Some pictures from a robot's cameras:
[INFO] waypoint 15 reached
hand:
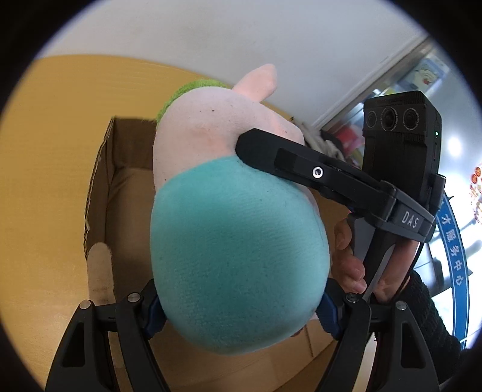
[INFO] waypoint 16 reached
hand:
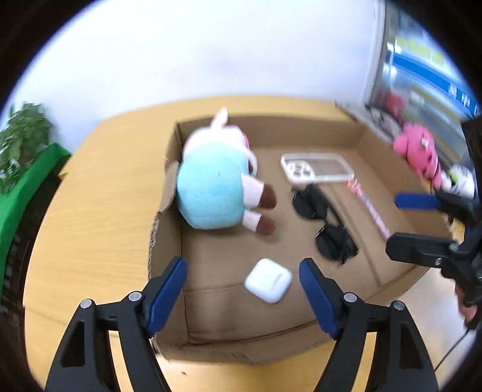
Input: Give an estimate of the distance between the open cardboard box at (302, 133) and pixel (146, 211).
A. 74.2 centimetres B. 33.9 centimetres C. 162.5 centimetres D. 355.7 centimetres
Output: B
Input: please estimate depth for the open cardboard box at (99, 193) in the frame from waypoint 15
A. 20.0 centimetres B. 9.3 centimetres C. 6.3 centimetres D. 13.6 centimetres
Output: D
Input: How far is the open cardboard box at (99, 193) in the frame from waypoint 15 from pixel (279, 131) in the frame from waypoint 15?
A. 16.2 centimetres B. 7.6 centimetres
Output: A
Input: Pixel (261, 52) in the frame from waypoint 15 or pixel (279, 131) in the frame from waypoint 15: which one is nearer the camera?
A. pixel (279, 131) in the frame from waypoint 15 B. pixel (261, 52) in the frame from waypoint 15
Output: A
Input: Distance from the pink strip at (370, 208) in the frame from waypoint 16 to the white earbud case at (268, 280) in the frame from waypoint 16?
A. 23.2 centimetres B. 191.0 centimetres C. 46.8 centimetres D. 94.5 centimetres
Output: A
